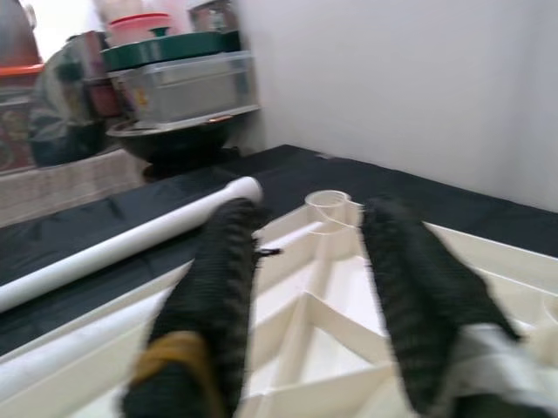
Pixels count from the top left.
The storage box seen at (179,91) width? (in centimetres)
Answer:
14.3 cm.
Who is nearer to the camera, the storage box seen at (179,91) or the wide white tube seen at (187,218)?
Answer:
The wide white tube.
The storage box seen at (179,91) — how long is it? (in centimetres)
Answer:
35.1 cm.
